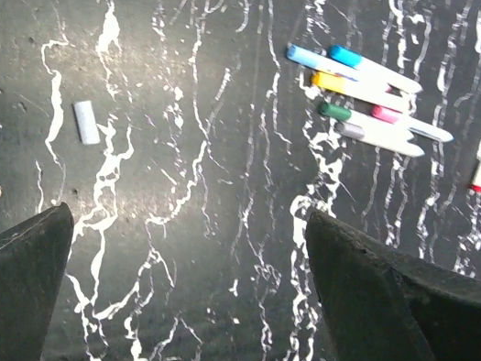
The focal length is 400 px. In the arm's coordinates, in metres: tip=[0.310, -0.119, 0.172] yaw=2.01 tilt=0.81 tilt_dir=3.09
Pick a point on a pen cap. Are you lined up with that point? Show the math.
Pen cap: at (340, 54)
Going straight down, the gripper lands at: (93, 155)
Offset right in the image ≈ 0.223 m
Offset up in the image ≈ 0.079 m
Image right, in the arm's axes = (cos(yaw), sin(yaw)) = (cos(2.01), sin(2.01)) = (-0.425, 0.905)
Image up, in the arm's axes = (-sin(yaw), cos(yaw)) = (-0.905, -0.425)
Move = offset right · image right + offset up · image up = 0.223 · (-0.425, 0.905) + 0.079 · (-0.905, -0.425) = (-0.166, 0.168) m
Target = tip + move = (0.310, -0.119) + (-0.166, 0.168) = (0.144, 0.049) m
Length of the move = √((-0.166)² + 0.168²) = 0.236 m
Lined up (within 0.02 m)? 0.236 ≥ 0.02, so no
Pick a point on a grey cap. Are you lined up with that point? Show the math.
Grey cap: at (348, 128)
Going straight down, the gripper lands at: (93, 155)
Offset right in the image ≈ 0.238 m
Offset up in the image ≈ 0.010 m
Image right, in the arm's axes = (cos(yaw), sin(yaw)) = (cos(2.01), sin(2.01)) = (-0.425, 0.905)
Image up, in the arm's axes = (-sin(yaw), cos(yaw)) = (-0.905, -0.425)
Move = offset right · image right + offset up · image up = 0.238 · (-0.425, 0.905) + 0.010 · (-0.905, -0.425) = (-0.110, 0.211) m
Target = tip + move = (0.310, -0.119) + (-0.110, 0.211) = (0.200, 0.092) m
Length of the move = √((-0.110)² + 0.211²) = 0.238 m
Lined up (within 0.02 m)? 0.238 ≥ 0.02, so no
